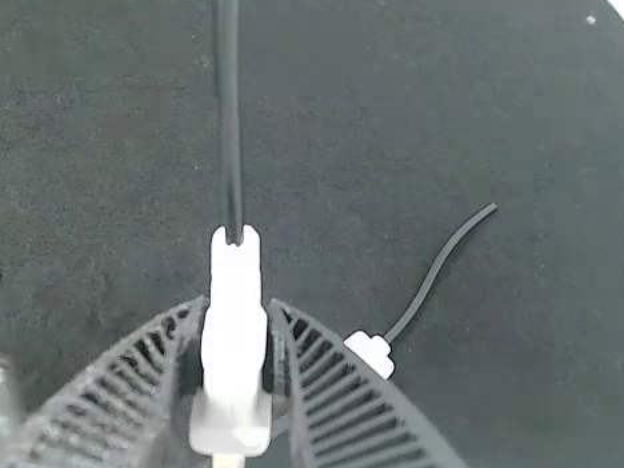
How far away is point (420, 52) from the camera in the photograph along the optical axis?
1.410 ft

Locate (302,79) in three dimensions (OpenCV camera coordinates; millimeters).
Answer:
(-7, -104, 404)

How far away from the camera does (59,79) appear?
0.374 meters

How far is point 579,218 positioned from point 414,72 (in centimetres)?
14.5

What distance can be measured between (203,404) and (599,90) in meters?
0.414

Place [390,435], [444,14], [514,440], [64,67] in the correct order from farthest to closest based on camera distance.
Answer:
[444,14]
[64,67]
[514,440]
[390,435]

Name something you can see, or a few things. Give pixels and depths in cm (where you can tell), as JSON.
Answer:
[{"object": "small white connector", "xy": [370, 354]}, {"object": "white two-prong plug", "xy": [234, 346], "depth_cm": 11.6}]

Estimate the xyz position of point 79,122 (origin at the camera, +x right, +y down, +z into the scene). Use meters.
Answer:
(-0.142, -0.069, 0.363)

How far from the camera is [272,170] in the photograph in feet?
1.212

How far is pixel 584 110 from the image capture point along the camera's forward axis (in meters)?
0.428

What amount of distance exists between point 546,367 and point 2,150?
1.098 feet

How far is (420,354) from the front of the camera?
0.333 meters

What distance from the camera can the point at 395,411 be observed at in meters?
0.094

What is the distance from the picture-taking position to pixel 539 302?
358mm

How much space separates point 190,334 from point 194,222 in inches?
9.27

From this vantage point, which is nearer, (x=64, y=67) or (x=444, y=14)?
(x=64, y=67)

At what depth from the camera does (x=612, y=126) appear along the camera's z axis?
42.5 centimetres

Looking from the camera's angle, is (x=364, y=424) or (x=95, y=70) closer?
(x=364, y=424)
